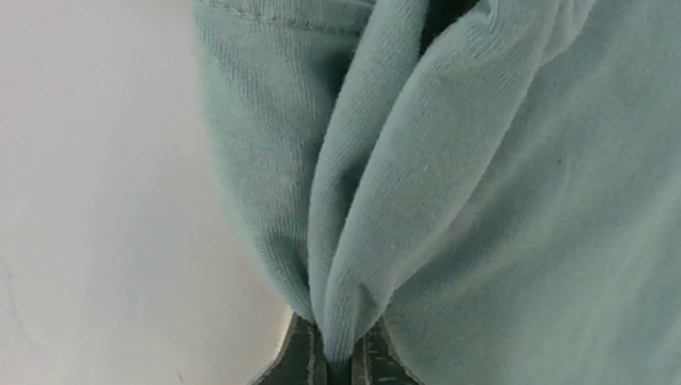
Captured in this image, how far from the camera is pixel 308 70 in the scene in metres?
0.118

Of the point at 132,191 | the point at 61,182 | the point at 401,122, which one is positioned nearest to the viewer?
the point at 401,122

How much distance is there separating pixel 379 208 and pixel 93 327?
0.362 meters

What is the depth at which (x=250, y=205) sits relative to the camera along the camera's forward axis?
0.121 metres

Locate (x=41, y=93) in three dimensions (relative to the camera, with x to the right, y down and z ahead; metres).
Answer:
(-0.179, -0.059, 0.385)

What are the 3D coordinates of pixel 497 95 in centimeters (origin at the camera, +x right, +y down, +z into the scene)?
(2.9, -1.8, 11.7)

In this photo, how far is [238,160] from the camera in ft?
0.393

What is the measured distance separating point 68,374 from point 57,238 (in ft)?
0.295

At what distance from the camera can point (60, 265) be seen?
1.307 feet

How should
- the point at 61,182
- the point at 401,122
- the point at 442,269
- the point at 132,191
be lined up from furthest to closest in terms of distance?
the point at 132,191 > the point at 61,182 > the point at 442,269 > the point at 401,122

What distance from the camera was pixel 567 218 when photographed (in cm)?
17.1

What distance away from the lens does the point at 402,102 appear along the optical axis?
10.8 centimetres

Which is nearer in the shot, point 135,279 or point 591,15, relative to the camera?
point 591,15

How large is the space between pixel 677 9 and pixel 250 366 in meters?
0.423

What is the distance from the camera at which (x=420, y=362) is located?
0.501ft

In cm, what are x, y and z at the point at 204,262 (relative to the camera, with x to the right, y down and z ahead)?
(-10.3, 5.3, 47.5)

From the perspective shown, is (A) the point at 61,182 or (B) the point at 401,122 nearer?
(B) the point at 401,122

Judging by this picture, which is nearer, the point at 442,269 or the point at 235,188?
the point at 235,188

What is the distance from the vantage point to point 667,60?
0.177 m

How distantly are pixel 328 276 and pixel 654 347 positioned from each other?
150mm

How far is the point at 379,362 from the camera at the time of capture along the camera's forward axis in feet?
0.334

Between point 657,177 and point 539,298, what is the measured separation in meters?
0.052
